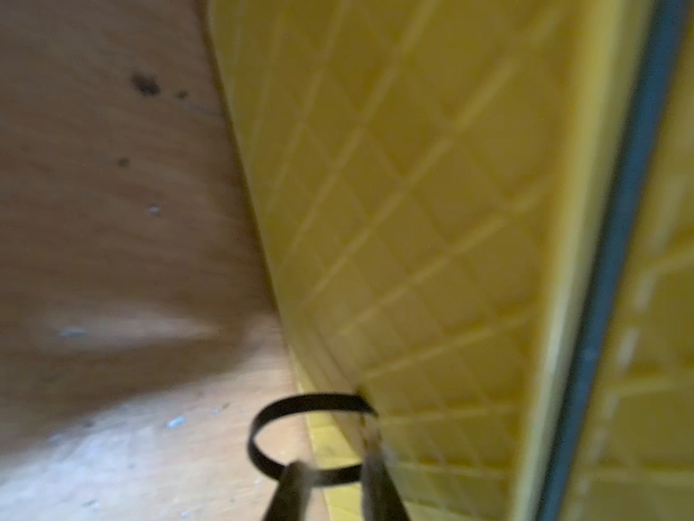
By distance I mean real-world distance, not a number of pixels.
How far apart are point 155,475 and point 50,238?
0.220 feet

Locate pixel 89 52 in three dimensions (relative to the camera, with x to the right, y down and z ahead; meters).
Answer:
(-0.046, -0.035, 0.064)

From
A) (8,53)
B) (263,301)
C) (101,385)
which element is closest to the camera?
(8,53)

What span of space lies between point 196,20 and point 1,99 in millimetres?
37

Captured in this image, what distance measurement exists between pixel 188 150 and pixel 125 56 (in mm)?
19

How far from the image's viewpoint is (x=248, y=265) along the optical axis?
0.10 m

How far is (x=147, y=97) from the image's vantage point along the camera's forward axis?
0.238ft

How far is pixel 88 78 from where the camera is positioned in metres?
0.07

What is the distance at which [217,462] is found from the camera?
0.11 m

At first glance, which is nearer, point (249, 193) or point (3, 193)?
point (3, 193)

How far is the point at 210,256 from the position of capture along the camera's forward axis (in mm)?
92

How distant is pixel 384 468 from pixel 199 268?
6.3cm

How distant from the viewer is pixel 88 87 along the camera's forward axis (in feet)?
0.22

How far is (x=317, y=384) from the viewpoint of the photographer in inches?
4.23

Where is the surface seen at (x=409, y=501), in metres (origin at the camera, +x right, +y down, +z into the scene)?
(0.015, 0.055, 0.094)

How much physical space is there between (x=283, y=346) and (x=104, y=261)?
0.189 feet

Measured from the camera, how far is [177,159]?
0.262ft

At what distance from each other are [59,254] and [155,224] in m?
0.02

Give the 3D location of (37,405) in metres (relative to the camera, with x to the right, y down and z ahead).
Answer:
(-0.065, 0.028, 0.075)

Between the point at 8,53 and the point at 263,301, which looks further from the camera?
the point at 263,301

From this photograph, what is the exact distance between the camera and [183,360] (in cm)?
9.6

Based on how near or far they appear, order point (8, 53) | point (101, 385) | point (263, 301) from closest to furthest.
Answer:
point (8, 53) < point (101, 385) < point (263, 301)

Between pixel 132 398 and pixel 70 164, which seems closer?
pixel 70 164
